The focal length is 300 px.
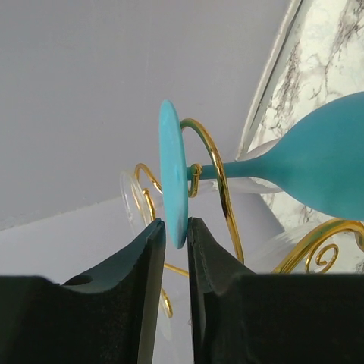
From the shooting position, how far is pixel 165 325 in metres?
0.516

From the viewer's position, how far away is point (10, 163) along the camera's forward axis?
490mm

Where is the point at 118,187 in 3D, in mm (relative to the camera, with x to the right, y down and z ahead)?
(-139, 11, 652)

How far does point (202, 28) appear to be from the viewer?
0.458 meters

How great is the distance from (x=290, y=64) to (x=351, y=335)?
1.817 ft

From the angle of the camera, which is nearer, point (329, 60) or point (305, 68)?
point (329, 60)

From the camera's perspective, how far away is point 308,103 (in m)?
0.488

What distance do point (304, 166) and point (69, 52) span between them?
37.1 centimetres

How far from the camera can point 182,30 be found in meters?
0.446

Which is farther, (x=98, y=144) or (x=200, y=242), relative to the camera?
(x=98, y=144)

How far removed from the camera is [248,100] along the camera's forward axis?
622 mm

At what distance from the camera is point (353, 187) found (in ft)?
0.476

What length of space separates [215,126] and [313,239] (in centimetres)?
46.4

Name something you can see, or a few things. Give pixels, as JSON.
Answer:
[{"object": "gold wire wine glass rack", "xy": [220, 189]}]

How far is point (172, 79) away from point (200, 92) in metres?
0.070

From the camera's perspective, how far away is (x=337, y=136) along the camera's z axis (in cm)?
14.8

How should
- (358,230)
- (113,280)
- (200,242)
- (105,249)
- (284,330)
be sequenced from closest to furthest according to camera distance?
(284,330) < (113,280) < (200,242) < (358,230) < (105,249)

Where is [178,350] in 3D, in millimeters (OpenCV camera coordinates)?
(-7, 283, 492)
